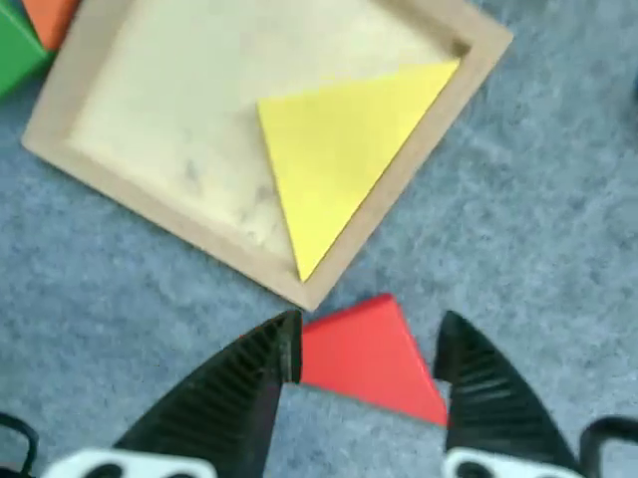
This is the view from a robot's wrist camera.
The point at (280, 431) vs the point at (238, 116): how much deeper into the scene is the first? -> Taking the point at (238, 116) as the reference, the point at (280, 431) is farther away by 40 millimetres.
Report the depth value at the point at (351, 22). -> From where the picture was taken, the point at (351, 22) is about 153 millimetres away.
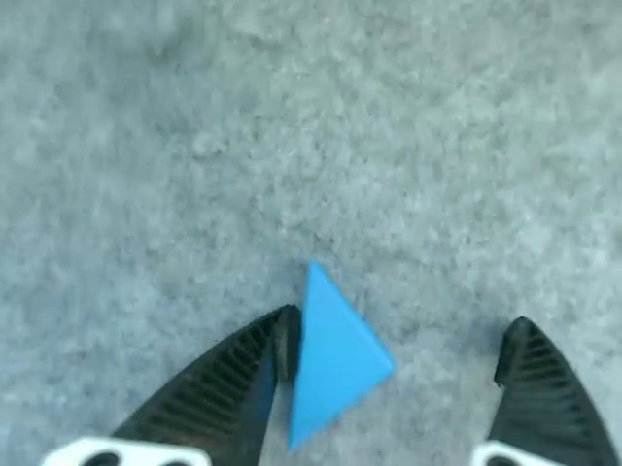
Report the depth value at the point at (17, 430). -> From where the picture was taken, the point at (17, 430) is about 118 millimetres away.
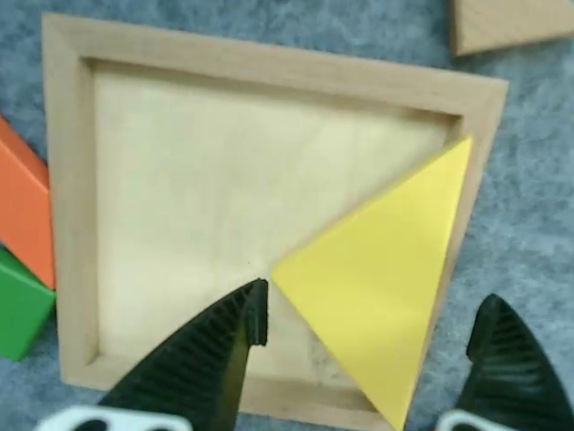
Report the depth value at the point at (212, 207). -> From where the picture was taken, the point at (212, 207) is about 129 millimetres away.
